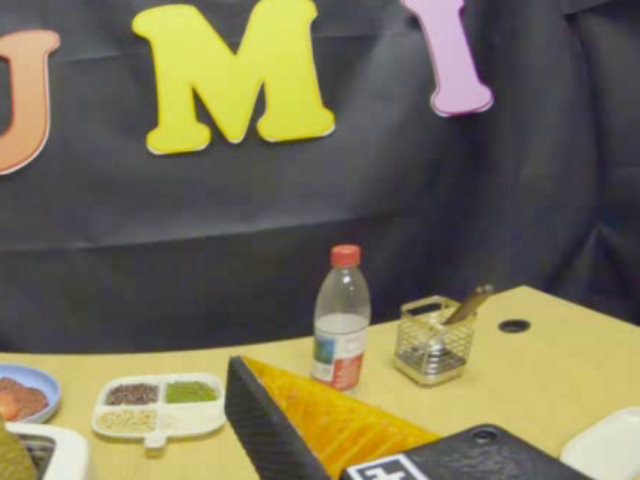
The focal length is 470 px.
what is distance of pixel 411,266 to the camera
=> About 1023 millimetres.
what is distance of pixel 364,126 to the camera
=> About 924 millimetres.
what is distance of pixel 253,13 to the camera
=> About 816 millimetres.
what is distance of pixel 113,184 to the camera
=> About 776 millimetres.
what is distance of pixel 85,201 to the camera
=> About 762 millimetres.
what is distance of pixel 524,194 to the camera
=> About 1079 millimetres.
